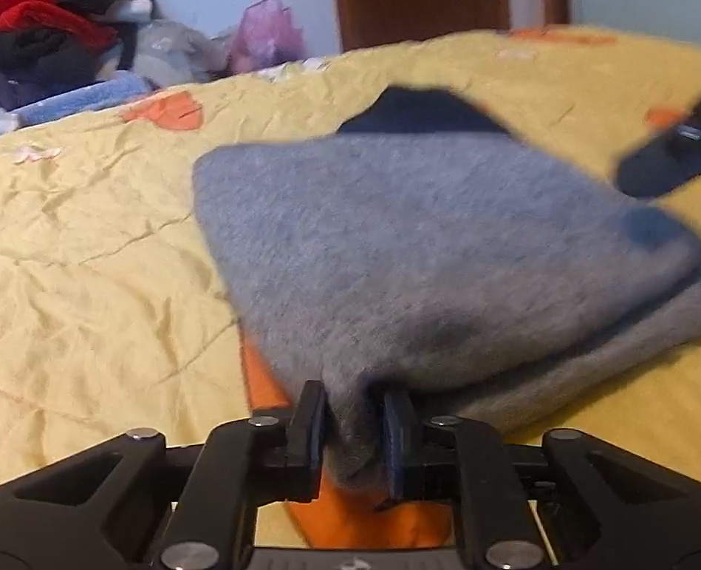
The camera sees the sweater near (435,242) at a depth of 19 centimetres.
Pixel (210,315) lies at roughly 26 centimetres from the camera.
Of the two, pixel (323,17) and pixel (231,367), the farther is pixel (323,17).
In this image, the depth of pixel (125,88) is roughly 82 centimetres.
